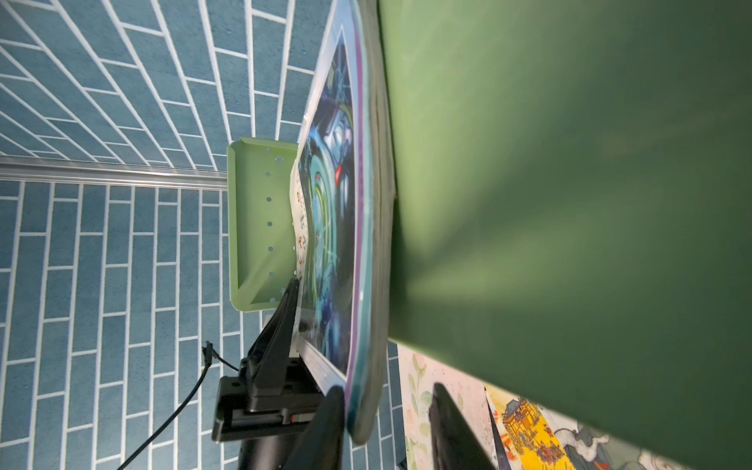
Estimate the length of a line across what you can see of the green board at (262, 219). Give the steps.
Real size ~ 20.1 cm
Edge pixels: (262, 139), (262, 309)
Size in the image = 309 - 139 = 170 px
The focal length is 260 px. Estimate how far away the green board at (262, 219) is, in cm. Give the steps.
Distance from the camera = focal length * real size / size in the image = 260 * 20.1 / 170 = 30.7 cm
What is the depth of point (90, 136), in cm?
45.0
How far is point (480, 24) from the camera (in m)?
0.062
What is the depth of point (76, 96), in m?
0.364
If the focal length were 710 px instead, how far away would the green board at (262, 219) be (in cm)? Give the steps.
Distance from the camera = focal length * real size / size in the image = 710 * 20.1 / 170 = 83.9 cm
